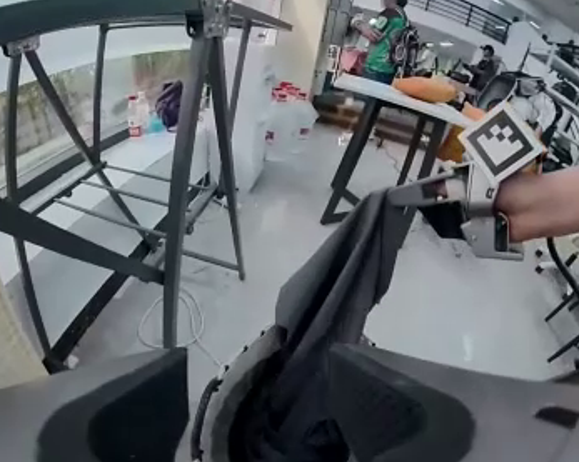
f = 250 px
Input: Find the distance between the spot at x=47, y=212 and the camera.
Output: 57.3 centimetres
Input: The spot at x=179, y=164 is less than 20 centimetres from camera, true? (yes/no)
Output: no
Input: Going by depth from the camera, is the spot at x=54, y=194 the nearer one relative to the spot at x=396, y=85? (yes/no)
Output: yes
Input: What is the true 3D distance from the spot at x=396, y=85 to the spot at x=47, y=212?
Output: 154.0 centimetres
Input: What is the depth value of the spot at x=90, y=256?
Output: 19.3 centimetres
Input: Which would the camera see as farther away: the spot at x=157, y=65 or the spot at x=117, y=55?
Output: the spot at x=157, y=65
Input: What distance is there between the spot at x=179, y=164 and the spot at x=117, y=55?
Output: 112.5 centimetres
